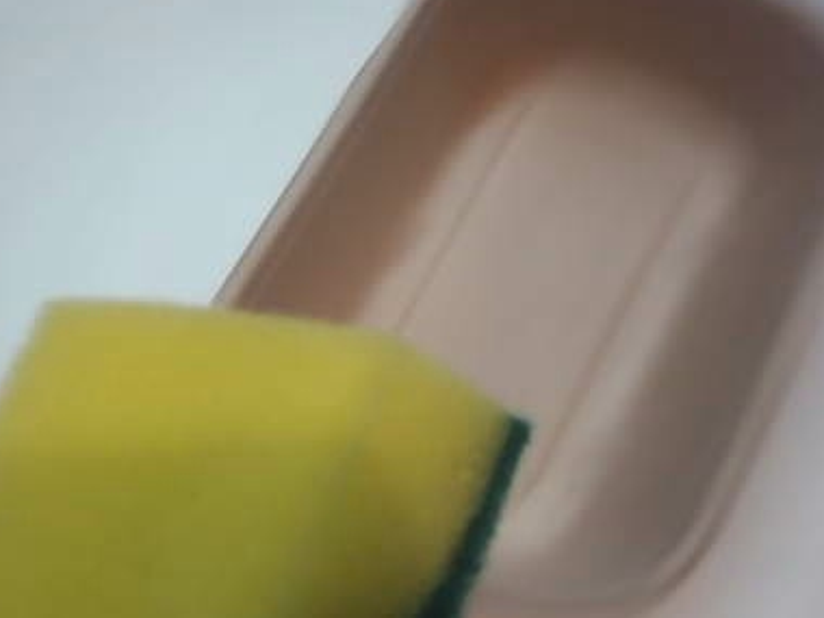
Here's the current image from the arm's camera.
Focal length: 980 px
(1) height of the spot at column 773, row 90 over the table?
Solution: It's 3.1 centimeters up.
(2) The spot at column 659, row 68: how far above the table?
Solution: It's 2.0 centimeters up.
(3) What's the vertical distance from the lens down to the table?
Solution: The camera is at 25.0 centimeters.
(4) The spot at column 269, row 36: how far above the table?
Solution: Its height is 0.0 centimeters.
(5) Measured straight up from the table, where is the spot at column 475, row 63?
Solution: It's 2.1 centimeters up.
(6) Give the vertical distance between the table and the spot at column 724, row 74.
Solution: Its height is 2.7 centimeters.
